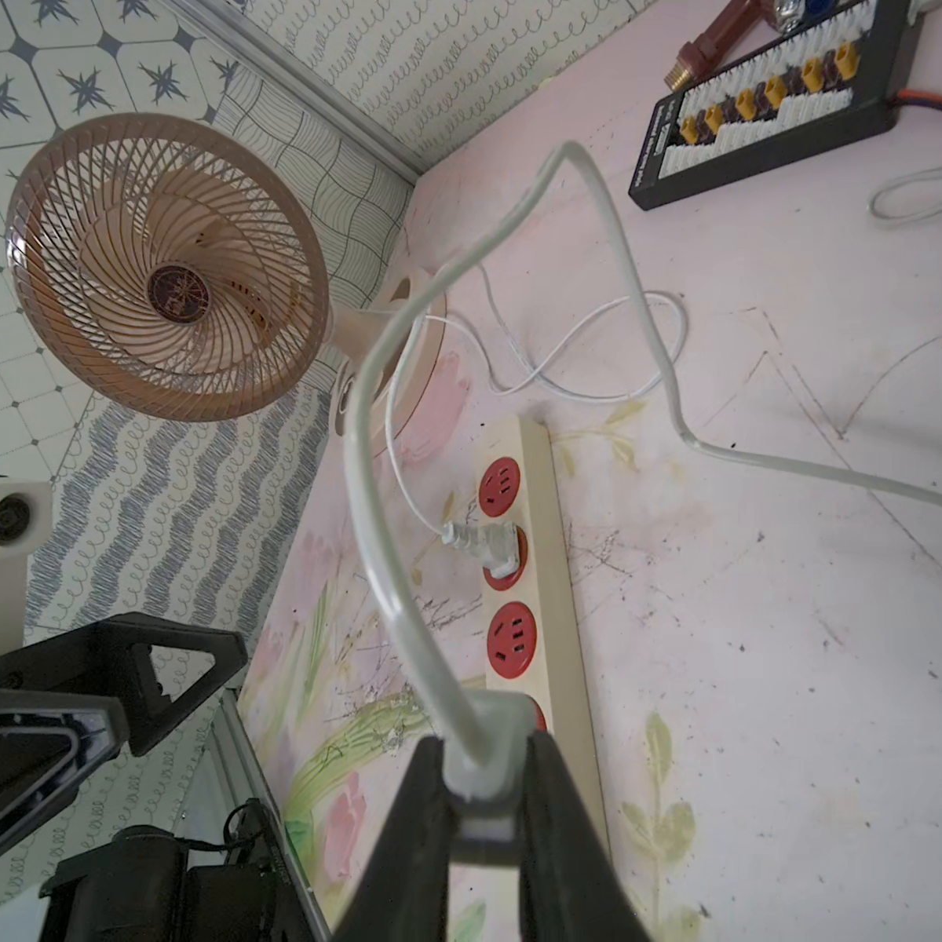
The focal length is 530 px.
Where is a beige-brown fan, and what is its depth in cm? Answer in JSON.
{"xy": [159, 233], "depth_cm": 42.4}
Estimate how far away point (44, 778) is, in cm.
18.4
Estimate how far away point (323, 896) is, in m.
0.392
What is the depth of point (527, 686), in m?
0.267
